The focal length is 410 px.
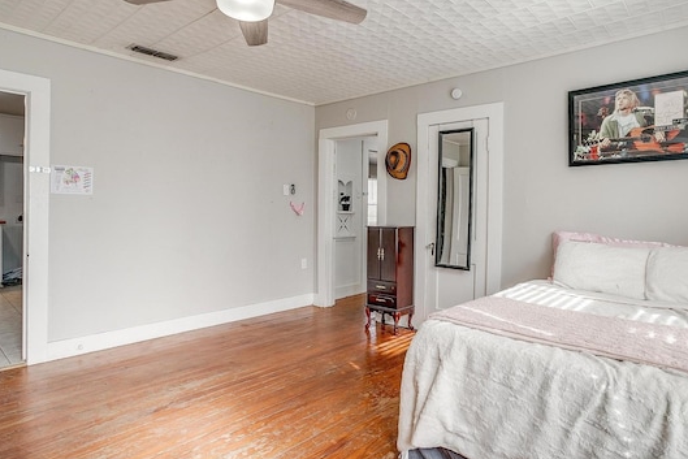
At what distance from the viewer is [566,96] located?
3191mm

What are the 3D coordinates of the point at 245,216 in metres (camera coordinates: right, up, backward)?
(-1.08, 0.15, -4.63)

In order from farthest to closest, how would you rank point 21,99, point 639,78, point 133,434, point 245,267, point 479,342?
point 21,99, point 245,267, point 639,78, point 133,434, point 479,342

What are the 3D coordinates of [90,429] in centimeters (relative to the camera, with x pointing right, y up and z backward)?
(-140, -110, -242)

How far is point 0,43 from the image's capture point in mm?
3103

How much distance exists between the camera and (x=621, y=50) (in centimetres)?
291

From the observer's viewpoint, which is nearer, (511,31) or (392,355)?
(511,31)

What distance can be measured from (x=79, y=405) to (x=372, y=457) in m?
1.88

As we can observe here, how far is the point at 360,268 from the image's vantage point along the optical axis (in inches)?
237

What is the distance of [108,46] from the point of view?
3.44m

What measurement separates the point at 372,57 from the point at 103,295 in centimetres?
310

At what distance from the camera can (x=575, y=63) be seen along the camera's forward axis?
124 inches

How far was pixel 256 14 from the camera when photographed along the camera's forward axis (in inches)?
79.2

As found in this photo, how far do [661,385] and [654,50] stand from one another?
2.58 metres

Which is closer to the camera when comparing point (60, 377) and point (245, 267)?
point (60, 377)

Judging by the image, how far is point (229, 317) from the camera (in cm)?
455

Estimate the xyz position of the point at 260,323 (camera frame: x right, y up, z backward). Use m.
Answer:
(-0.88, -0.99, -4.51)

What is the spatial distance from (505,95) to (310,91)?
2.16 metres

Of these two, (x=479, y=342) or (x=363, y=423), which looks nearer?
(x=479, y=342)

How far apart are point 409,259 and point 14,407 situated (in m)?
3.17

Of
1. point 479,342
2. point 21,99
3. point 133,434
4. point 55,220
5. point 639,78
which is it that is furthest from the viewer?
point 21,99

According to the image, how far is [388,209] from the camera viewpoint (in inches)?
177

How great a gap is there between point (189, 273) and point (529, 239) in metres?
3.23
